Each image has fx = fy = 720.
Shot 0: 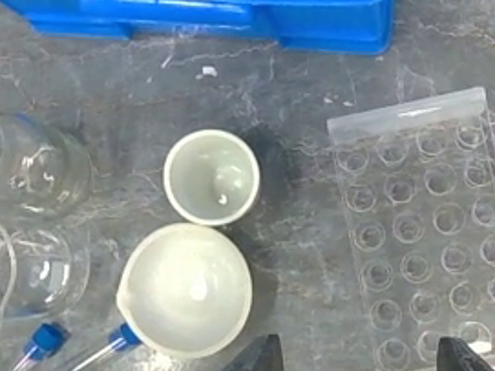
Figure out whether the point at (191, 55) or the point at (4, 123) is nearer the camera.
point at (4, 123)
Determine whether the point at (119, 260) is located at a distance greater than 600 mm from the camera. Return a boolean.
False
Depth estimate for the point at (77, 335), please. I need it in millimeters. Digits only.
384
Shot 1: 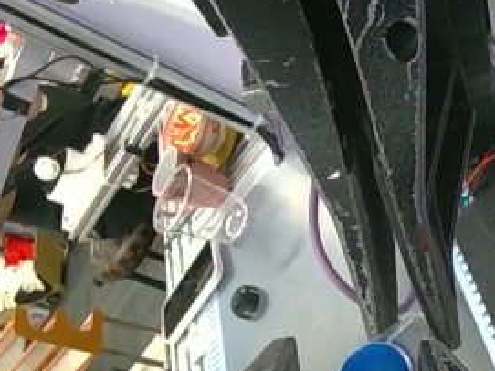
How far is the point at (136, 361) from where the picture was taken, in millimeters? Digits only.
2921
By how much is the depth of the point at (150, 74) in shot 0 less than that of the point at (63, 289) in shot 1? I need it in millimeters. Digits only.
4042
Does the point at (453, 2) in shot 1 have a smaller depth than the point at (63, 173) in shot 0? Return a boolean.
True
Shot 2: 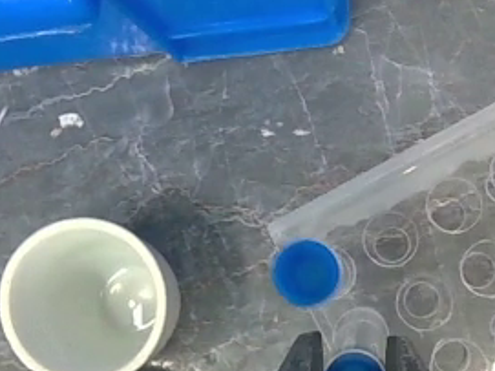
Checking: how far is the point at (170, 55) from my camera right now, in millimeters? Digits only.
234
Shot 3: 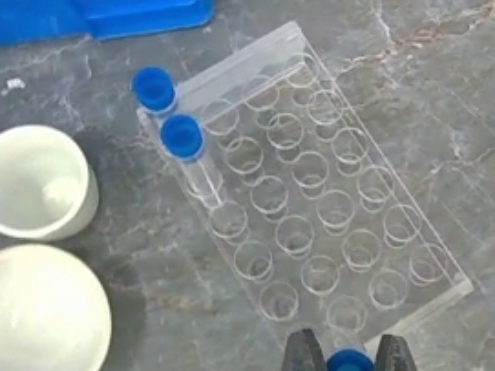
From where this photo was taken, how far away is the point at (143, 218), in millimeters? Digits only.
322
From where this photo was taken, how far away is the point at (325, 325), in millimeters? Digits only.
299
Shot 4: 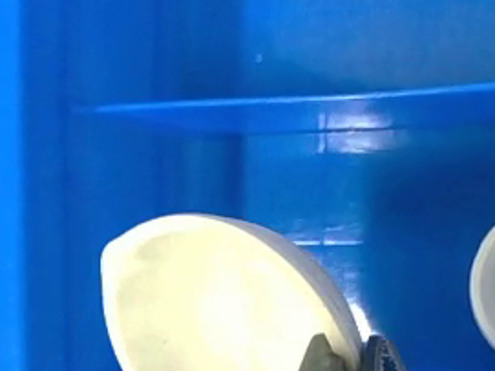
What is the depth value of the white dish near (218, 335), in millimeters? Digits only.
162
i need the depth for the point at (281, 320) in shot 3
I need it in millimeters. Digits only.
302
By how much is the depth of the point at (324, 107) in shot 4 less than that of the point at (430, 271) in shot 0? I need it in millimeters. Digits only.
157
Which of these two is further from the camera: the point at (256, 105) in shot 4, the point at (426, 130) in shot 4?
point at (426, 130) in shot 4
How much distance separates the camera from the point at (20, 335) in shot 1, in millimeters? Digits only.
2642
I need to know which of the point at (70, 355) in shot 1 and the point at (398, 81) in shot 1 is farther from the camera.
point at (70, 355) in shot 1
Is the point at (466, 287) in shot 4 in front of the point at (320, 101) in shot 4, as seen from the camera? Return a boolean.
False
